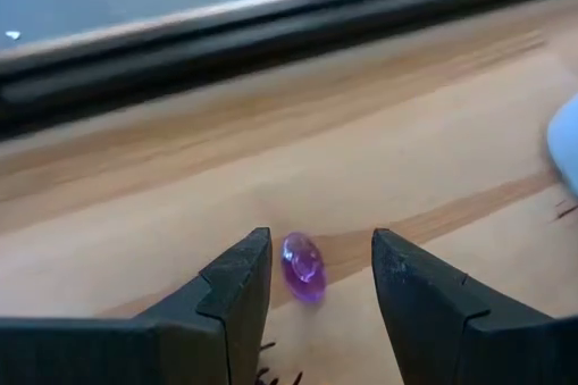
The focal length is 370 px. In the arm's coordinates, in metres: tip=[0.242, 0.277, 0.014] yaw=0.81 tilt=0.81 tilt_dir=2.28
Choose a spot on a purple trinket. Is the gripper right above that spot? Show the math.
Purple trinket: pixel (303, 267)
Going straight down, the gripper lands at: (314, 266)
Offset right in the picture ≈ -0.004 m
Offset up in the picture ≈ -0.001 m
Picture right, in the arm's axes = (cos(yaw), sin(yaw)) = (cos(0.81), sin(0.81)) = (0.689, 0.724)
Picture up, in the arm's axes = (-sin(yaw), cos(yaw)) = (-0.724, 0.689)
Move = offset right * picture right + offset up * picture up = -0.004 * (0.689, 0.724) + (-0.001) * (-0.724, 0.689) = (-0.002, -0.004) m
Goal = tip + move = (0.242, 0.277) + (-0.002, -0.004) = (0.240, 0.273) m
Length of the move = sqrt((-0.002)^2 + (-0.004)^2) = 0.004 m
Lined up (within 0.02 m)? 0.004 < 0.02, so yes
